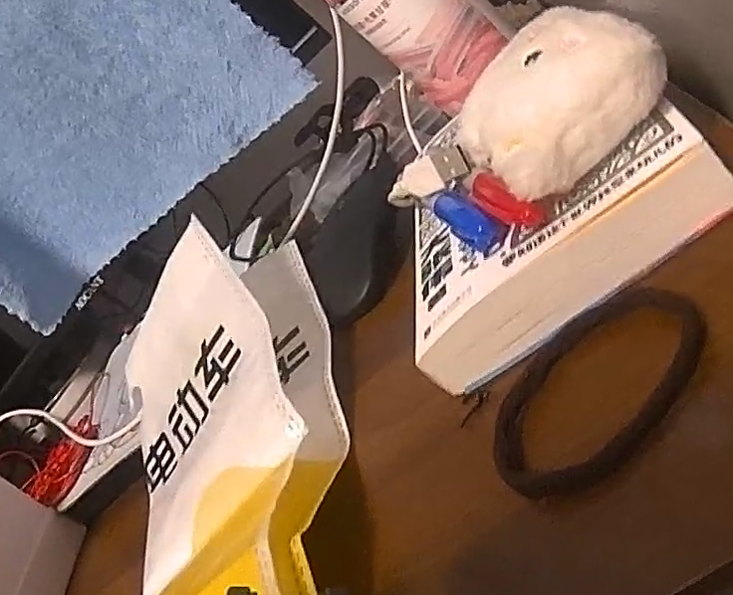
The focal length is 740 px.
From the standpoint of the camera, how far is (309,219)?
50.7 centimetres

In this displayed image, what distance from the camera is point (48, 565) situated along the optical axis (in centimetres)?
46.2

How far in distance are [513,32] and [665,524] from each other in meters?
0.351

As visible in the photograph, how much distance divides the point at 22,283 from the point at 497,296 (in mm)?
457

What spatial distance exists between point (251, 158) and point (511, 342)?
1.361 ft

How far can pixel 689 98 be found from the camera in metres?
0.278

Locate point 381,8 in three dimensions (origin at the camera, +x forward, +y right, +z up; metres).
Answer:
(0.408, 0.012, 0.169)

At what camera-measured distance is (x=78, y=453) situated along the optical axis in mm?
535

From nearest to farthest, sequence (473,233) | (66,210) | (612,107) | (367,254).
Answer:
(612,107) → (473,233) → (367,254) → (66,210)

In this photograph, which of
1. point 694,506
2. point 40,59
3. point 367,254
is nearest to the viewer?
point 694,506

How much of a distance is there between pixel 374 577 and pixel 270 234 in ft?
1.090

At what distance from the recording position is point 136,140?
559 mm

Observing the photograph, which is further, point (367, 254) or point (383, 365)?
point (367, 254)

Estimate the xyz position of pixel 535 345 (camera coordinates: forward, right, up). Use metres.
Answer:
(0.248, 0.058, -0.015)

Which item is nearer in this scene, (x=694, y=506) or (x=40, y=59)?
(x=694, y=506)

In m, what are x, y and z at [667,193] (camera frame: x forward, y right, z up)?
(0.215, 0.093, 0.035)

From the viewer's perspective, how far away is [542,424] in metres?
0.221

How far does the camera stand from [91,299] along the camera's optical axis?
0.684 metres

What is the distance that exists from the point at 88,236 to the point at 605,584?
0.538m

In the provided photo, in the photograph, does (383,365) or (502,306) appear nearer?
(502,306)

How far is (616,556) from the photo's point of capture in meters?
0.165

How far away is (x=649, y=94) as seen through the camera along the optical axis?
220 millimetres

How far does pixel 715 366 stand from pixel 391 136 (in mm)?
326
